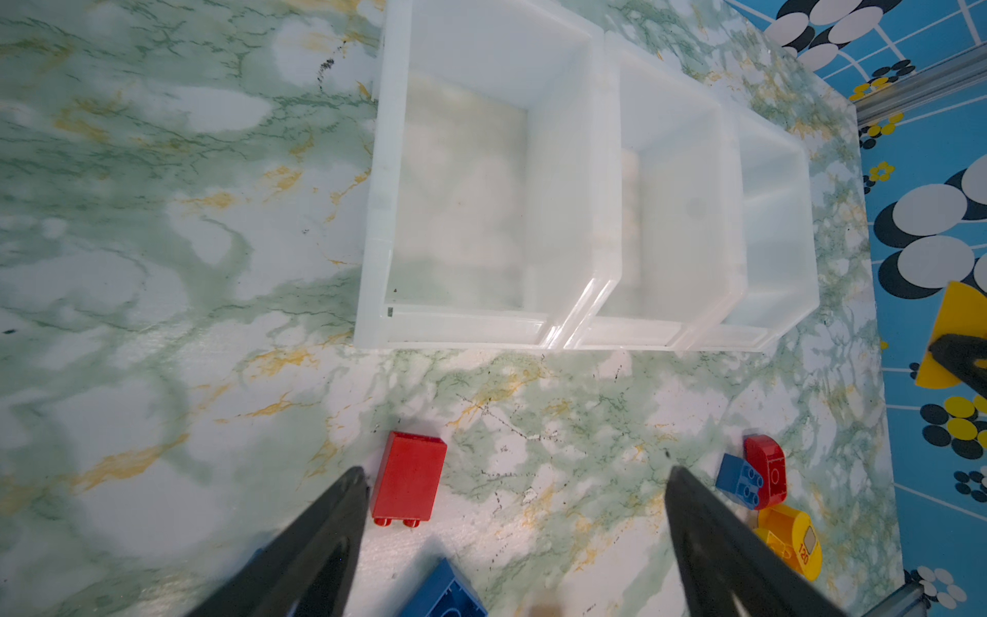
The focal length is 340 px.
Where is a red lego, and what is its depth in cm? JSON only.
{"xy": [406, 487], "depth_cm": 19.0}
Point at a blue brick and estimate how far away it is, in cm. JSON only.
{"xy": [738, 481], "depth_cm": 31.8}
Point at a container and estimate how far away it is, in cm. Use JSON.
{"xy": [491, 253], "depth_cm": 24.1}
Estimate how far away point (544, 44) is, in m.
0.205
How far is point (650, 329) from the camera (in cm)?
25.1
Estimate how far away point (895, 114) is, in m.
0.594
